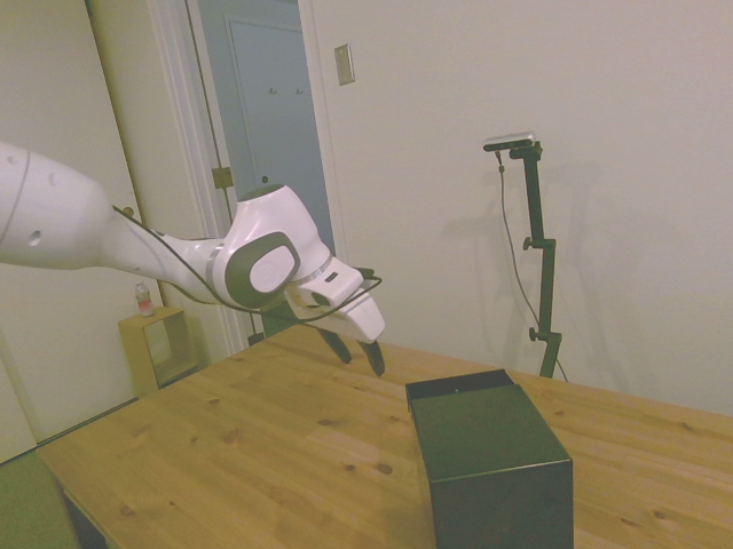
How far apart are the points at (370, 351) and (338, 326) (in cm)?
6.6
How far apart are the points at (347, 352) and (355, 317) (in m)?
0.192
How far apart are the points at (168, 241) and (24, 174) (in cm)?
19.6
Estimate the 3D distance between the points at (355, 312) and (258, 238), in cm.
16.8
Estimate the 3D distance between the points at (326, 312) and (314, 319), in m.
0.055
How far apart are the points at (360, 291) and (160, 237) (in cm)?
27.9
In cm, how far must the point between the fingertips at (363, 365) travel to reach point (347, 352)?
4.2
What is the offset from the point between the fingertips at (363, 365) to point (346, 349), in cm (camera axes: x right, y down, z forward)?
-3.1, -2.4, 2.3
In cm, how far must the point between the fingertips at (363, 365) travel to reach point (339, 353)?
4.8
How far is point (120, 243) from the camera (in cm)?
54.4
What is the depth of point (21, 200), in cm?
40.3
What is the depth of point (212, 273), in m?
0.575
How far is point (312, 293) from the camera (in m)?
0.641
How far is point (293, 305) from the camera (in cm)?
77.0
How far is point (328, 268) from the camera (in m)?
0.658
